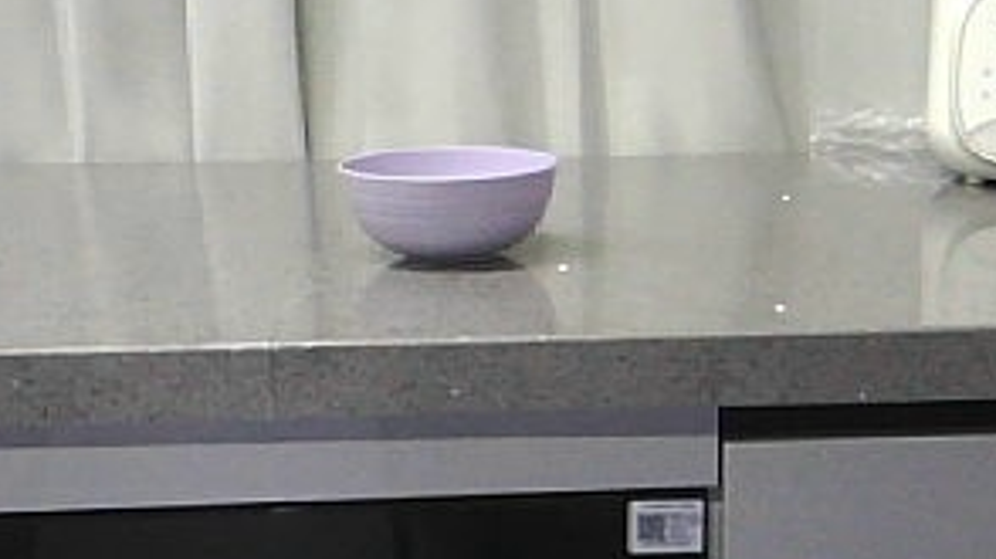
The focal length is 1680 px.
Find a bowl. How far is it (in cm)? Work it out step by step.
Location: (452, 204)
Edges: (354, 204), (543, 204)
Apparent size = 543 − 354 = 189 px
True size ≈ 11.0 cm
Distance = focal length × true size ÷ apparent size = 1680 × 11.0 ÷ 189 = 97.8 cm
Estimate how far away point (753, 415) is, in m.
0.877
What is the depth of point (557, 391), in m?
0.848
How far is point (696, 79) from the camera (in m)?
1.450
